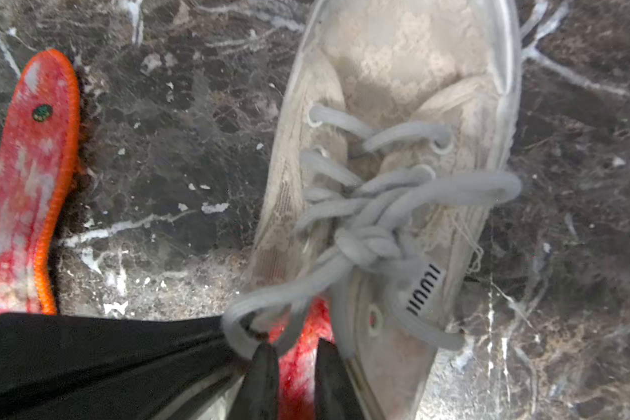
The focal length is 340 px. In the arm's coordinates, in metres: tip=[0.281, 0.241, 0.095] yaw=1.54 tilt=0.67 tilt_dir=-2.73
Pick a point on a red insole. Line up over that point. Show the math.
Red insole: pixel (306, 332)
Going straight down, the gripper lands at: (299, 347)
Error right in the picture ≈ 0.000 m
Error up in the picture ≈ 0.002 m
Picture right, in the arm's axes = (cos(yaw), sin(yaw)) = (cos(1.54), sin(1.54)) = (0.031, 1.000)
Picture up, in the arm's axes = (-sin(yaw), cos(yaw)) = (-1.000, 0.031)
Move = error right × picture right + error up × picture up = 0.000 × (0.031, 1.000) + 0.002 × (-1.000, 0.031) = (-0.002, 0.000) m
Target = tip + move = (0.281, 0.241) + (-0.002, 0.000) = (0.279, 0.241) m
Distance to move = √((-0.002)² + 0.000²) = 0.002 m
Lined up before moving (within 0.02 m)? 0.002 < 0.02, so yes
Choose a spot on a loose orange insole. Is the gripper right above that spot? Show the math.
Loose orange insole: pixel (35, 175)
Going straight down, the gripper lands at: (299, 347)
Error right in the picture ≈ -0.207 m
Error up in the picture ≈ 0.058 m
Picture right, in the arm's axes = (cos(yaw), sin(yaw)) = (cos(1.54), sin(1.54)) = (0.031, 1.000)
Picture up, in the arm's axes = (-sin(yaw), cos(yaw)) = (-1.000, 0.031)
Move = error right × picture right + error up × picture up = -0.207 × (0.031, 1.000) + 0.058 × (-1.000, 0.031) = (-0.064, -0.205) m
Target = tip + move = (0.281, 0.241) + (-0.064, -0.205) = (0.217, 0.036) m
Distance to move = √((-0.064)² + (-0.205)²) = 0.215 m
Lined up (within 0.02 m)? 0.215 ≥ 0.02, so no
